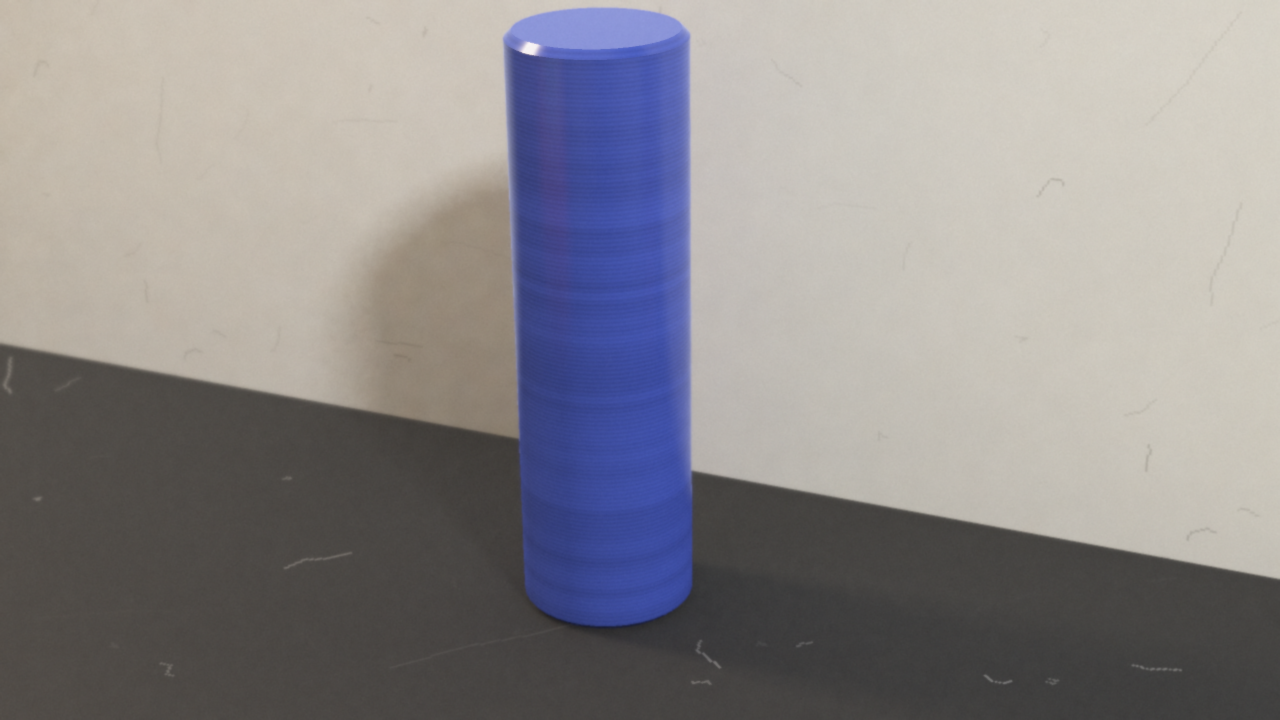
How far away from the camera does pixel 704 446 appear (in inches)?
13.31

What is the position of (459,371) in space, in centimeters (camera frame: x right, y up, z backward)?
(-3.2, -0.2, -35.3)

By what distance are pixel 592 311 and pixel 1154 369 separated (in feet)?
0.294

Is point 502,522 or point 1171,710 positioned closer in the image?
point 1171,710

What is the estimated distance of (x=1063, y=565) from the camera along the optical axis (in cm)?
30.9

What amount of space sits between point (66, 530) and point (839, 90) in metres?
0.144

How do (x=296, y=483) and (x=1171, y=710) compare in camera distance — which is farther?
(x=296, y=483)

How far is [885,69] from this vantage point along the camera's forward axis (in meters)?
0.299

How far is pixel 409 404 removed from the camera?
0.361 meters

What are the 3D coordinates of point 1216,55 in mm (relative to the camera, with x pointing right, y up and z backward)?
(82, 43, -279)

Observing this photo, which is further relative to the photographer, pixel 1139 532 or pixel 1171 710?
pixel 1139 532

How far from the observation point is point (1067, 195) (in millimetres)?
295

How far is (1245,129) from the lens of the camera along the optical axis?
0.281 m

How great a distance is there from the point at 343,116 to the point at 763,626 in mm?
119

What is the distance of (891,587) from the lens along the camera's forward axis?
303 mm

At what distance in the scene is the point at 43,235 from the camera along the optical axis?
0.382m
